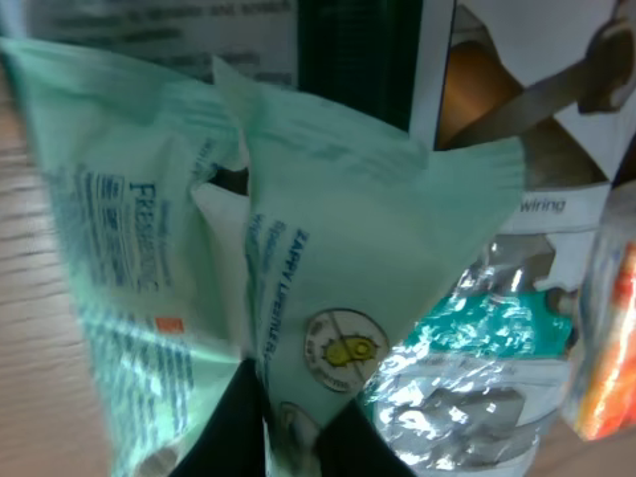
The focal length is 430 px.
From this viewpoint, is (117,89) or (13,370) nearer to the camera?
(117,89)

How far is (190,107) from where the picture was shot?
86mm

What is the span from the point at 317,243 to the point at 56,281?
0.240 feet

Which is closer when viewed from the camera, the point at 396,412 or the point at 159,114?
the point at 159,114

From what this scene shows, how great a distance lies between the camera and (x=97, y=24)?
0.252ft

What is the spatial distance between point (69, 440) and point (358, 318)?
4.60 inches

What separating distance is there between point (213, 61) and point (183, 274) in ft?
0.150

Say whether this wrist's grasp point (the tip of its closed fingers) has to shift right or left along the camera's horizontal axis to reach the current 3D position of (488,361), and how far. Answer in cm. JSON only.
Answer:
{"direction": "right", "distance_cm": 5.0}

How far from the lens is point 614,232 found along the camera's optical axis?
0.355 ft

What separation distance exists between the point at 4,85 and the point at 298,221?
0.065m

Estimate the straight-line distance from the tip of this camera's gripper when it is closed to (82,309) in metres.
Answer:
0.056

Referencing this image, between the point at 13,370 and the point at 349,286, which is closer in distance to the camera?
the point at 349,286

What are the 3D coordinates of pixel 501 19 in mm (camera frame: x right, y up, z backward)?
(30, 37, -74)

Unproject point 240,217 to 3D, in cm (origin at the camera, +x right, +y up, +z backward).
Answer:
(-1.4, 0.4, -7.9)

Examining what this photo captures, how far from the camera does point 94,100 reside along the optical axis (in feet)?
0.272

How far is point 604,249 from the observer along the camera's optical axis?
0.109 metres

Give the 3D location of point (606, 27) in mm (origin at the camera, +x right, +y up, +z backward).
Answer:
(49, 36, -77)

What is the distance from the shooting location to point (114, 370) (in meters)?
0.115

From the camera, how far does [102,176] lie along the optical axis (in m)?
0.087

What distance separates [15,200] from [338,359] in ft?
0.260

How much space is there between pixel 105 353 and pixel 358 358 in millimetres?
76

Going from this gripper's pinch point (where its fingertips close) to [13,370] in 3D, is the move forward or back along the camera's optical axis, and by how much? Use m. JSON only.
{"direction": "forward", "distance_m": 0.018}

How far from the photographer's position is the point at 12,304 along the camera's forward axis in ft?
0.338

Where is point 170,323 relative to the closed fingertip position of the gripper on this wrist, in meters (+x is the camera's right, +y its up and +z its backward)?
(-0.026, 0.014, -0.006)

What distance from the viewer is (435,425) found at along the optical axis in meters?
0.118
